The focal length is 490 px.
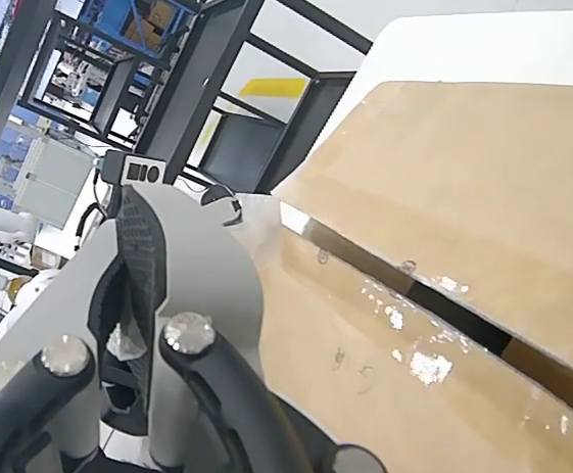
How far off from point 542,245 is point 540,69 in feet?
1.140

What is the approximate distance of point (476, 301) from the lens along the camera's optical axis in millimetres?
236

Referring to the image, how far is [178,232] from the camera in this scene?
0.100 meters

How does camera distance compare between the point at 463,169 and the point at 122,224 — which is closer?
the point at 122,224

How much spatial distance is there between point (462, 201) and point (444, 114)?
0.246 ft

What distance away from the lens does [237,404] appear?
7.7 cm

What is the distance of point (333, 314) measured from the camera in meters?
0.346

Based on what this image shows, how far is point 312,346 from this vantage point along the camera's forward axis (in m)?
0.354

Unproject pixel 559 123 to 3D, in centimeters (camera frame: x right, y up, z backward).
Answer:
(12.7, 5.4, -26.9)

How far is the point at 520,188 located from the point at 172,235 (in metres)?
0.207

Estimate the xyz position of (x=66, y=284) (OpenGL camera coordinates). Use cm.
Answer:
(-4.5, -1.1, -9.7)

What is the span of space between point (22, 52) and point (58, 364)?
0.775 meters

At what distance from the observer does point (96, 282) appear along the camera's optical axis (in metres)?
0.099

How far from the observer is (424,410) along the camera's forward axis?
0.266 meters

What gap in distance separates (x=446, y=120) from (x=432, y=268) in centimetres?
10.6

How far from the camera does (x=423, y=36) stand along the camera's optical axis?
67.0 centimetres

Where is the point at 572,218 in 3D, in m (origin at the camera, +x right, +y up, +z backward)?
(0.113, 0.008, -0.235)

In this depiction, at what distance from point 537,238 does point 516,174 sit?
42mm

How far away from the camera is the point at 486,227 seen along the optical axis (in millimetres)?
257
